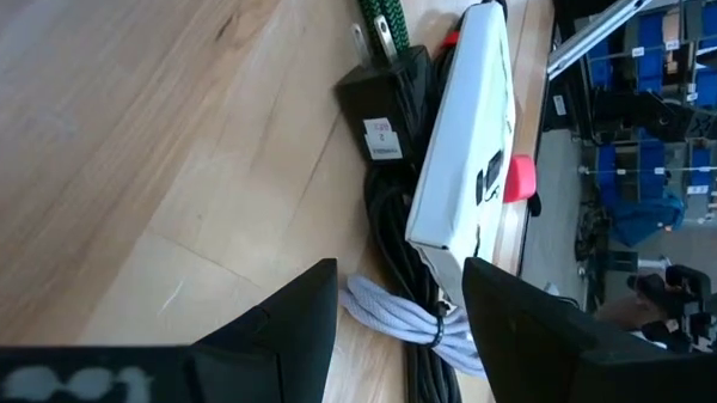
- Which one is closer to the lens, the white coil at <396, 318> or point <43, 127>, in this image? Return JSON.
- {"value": "point <43, 127>"}
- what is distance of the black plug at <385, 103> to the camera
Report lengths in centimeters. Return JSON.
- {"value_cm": 14.8}
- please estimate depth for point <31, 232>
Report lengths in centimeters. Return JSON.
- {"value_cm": 8.2}
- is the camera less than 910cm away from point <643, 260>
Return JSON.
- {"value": true}
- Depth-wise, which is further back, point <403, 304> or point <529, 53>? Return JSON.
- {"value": "point <529, 53>"}
